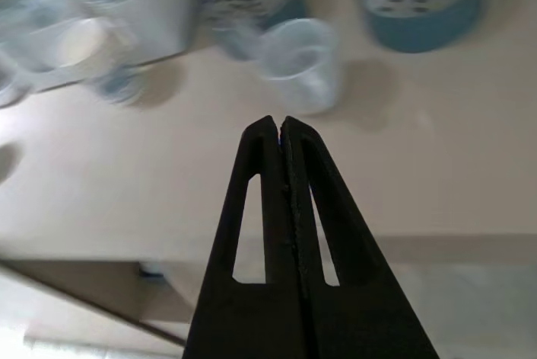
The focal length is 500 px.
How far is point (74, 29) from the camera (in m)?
0.62
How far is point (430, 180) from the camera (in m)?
0.42
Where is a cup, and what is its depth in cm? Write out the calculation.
Position in the image: (299, 62)
Opposite edges: (259, 71), (339, 62)
Size in pixels = sqrt((339 - 259)^2 + (71 - 62)^2) = 81 px
Real size: about 7.6 cm
Distance = focal length * real size / size in pixels = 500 * 7.6 / 81 = 46.9 cm
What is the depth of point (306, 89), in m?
0.46
